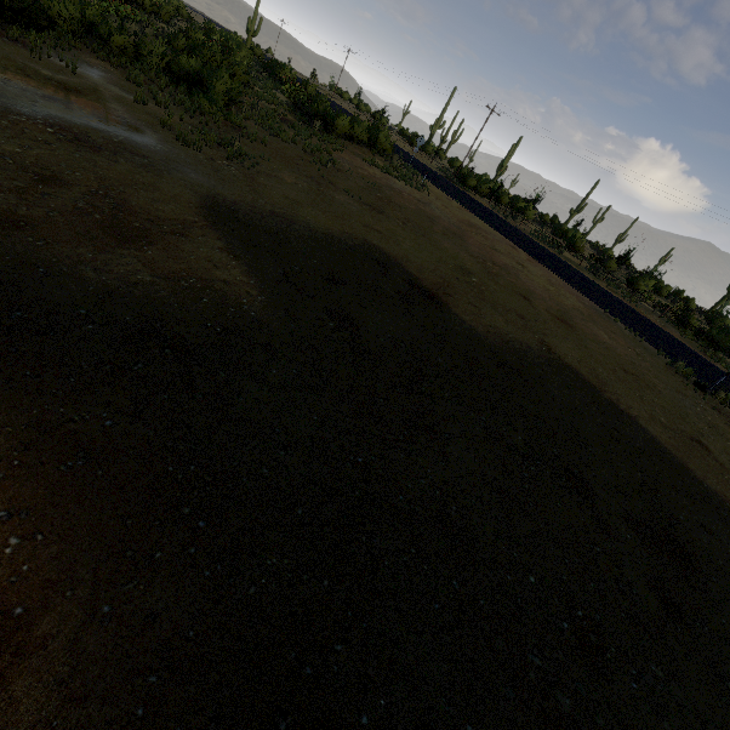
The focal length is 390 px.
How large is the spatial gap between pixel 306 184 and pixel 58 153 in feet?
26.1

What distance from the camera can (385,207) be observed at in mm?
16674

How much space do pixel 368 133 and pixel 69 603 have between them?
1192 inches

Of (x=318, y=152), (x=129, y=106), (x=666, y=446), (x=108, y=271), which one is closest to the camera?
(x=108, y=271)

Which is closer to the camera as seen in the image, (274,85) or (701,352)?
(701,352)

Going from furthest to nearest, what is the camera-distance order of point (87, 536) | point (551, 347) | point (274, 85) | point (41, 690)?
point (274, 85), point (551, 347), point (87, 536), point (41, 690)

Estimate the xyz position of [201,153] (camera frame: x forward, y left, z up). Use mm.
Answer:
(11529, 4859, 6323)

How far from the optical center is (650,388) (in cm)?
1275

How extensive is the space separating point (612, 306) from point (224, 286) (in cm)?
2346

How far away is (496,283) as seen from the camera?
14.8 meters

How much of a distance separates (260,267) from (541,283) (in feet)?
51.2

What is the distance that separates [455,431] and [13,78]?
44.5 feet

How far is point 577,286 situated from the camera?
2211cm

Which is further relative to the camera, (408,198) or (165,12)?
(165,12)

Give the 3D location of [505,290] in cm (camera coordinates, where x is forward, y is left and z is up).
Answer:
(1454, -529, 283)

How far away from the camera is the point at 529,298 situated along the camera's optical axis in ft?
49.7

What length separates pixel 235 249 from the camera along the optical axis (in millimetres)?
7375

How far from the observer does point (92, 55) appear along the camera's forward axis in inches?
613

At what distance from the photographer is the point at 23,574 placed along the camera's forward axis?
2490 millimetres

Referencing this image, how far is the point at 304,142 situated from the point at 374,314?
16.2 m

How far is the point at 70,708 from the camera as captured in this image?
2.15 m

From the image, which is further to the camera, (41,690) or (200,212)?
(200,212)

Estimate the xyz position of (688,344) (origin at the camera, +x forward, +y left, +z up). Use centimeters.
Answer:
(2475, -2085, 132)
